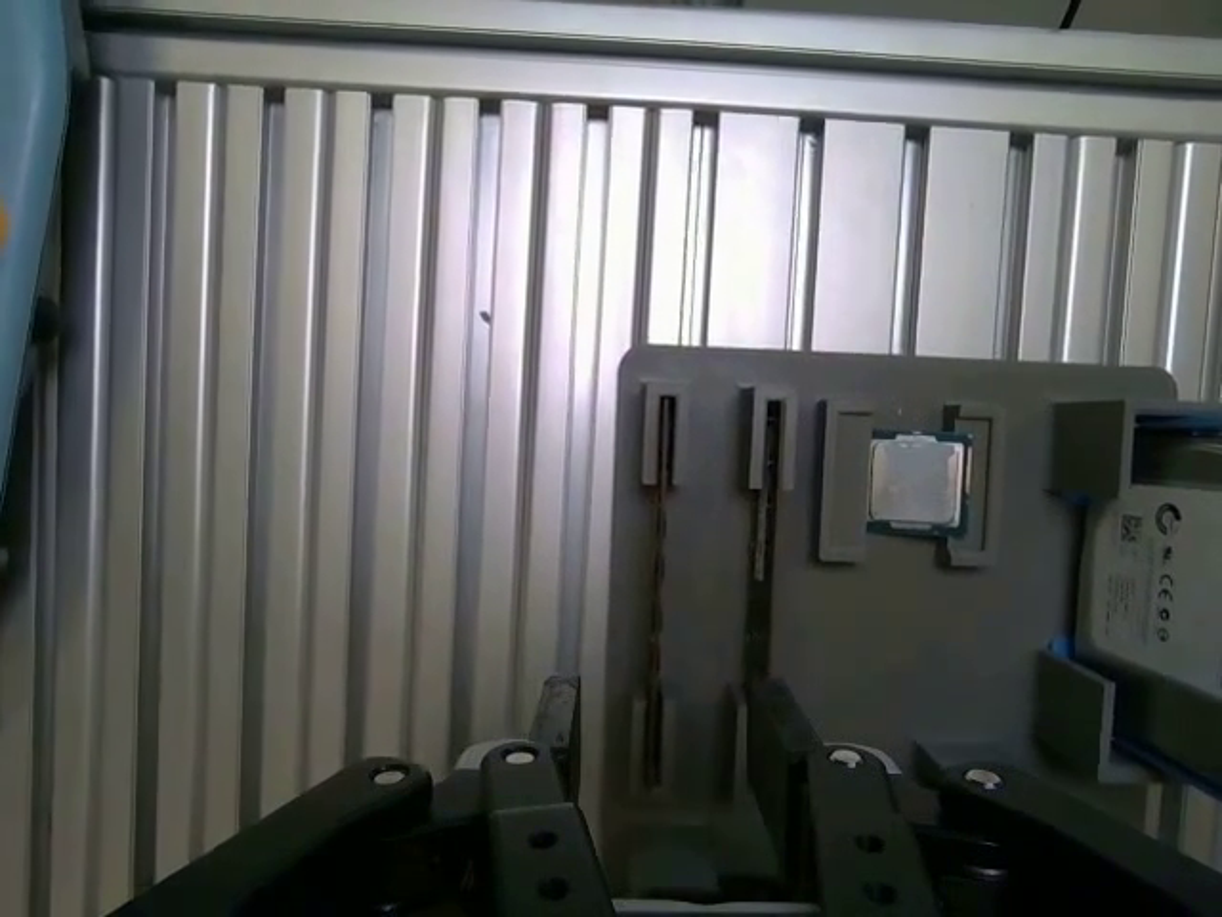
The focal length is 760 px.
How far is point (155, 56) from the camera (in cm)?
27.4
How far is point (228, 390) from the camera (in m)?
0.28
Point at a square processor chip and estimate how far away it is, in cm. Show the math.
Pixel: (919, 469)
Edges: (868, 482), (968, 485)
Size in the image = sqrt((968 - 868)^2 + (485 - 482)^2) = 100 px
True size ≈ 3.4 cm
Distance from the camera = focal length * true size / size in the image = 760 * 3.4 / 100 = 25.8 cm
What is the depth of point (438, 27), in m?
0.27
